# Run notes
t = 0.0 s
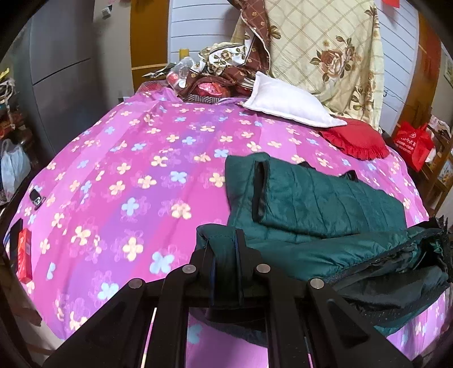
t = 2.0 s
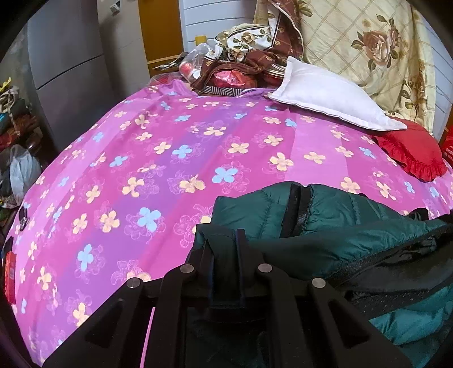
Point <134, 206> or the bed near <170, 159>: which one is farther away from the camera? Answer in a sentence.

Of the two, point <134, 206> and the bed near <170, 159>, the farther is the bed near <170, 159>.

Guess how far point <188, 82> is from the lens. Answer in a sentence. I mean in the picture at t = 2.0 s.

The distance between the lens and point <188, 82> is 64.5 centimetres.

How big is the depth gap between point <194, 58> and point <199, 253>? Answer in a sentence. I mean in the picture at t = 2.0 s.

Measured from the camera, point <194, 58> sits behind point <199, 253> by 51.8 centimetres.

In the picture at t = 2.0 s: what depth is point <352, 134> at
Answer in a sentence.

Looking through the camera, point <352, 134> is about 35.3 centimetres away.

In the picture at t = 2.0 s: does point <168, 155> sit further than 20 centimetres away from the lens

yes

